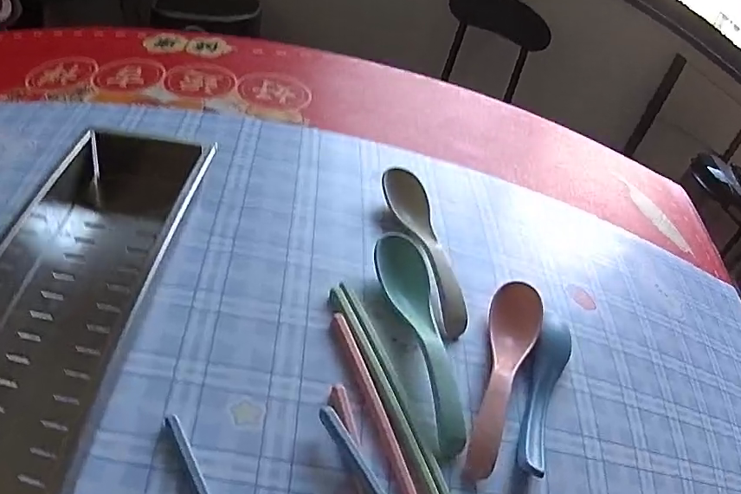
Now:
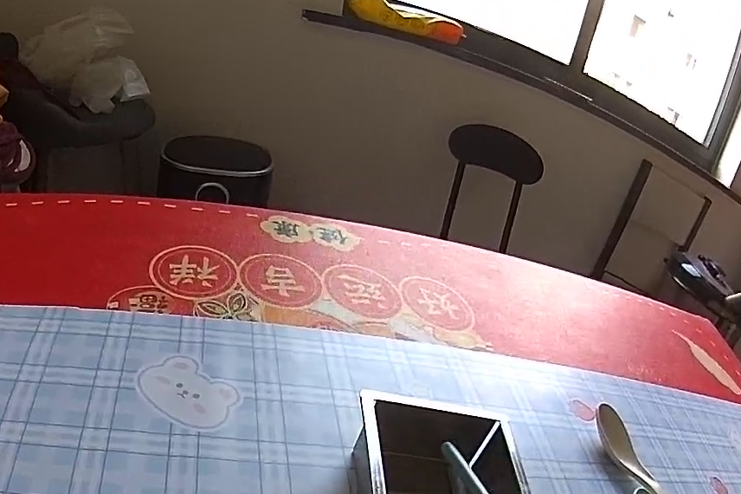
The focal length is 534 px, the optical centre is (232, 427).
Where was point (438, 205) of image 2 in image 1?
[436, 60]
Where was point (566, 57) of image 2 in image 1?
out of view
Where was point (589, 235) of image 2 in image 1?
[616, 119]
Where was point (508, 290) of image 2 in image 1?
[378, 91]
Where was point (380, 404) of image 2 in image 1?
[101, 134]
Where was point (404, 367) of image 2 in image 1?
[192, 129]
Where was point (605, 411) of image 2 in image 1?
[400, 174]
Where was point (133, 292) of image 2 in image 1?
[7, 91]
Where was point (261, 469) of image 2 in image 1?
[19, 187]
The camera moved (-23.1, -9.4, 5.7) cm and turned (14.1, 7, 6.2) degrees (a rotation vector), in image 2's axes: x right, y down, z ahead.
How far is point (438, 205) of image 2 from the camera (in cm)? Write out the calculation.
Match in image 1: (436, 60)
Lens distortion: too large to triangulate
Depth by eye ≈ 119.7 cm
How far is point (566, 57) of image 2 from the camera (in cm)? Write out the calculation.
Match in image 1: out of view, so can't triangulate
Depth by eye ≈ 97.7 cm
